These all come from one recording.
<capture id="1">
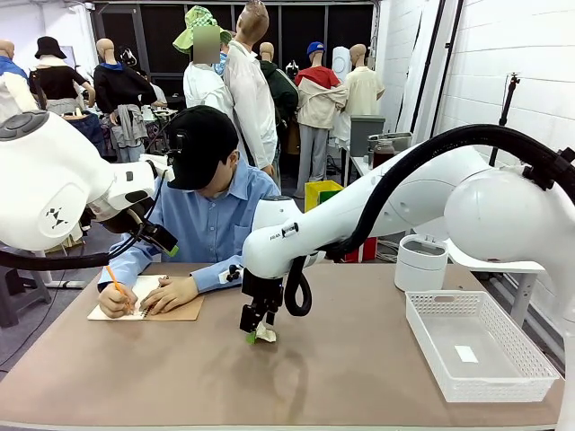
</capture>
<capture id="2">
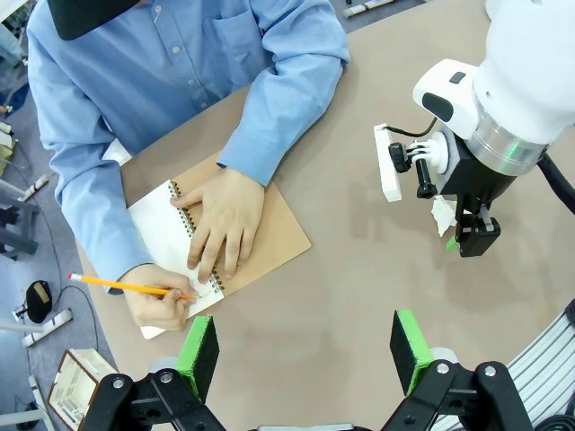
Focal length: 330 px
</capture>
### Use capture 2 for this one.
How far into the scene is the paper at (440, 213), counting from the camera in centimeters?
40

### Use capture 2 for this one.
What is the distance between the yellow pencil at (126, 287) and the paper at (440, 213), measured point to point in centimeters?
42

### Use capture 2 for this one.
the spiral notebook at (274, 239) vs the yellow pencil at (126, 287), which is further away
spiral notebook

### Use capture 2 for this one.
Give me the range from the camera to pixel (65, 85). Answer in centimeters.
41

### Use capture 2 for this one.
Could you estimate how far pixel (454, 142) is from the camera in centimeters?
24

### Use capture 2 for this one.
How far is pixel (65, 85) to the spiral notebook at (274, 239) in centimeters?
42

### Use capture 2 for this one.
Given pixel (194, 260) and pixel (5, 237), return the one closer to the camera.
pixel (194, 260)

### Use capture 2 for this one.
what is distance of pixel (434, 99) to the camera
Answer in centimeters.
23

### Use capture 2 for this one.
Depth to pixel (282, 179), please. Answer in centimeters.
47

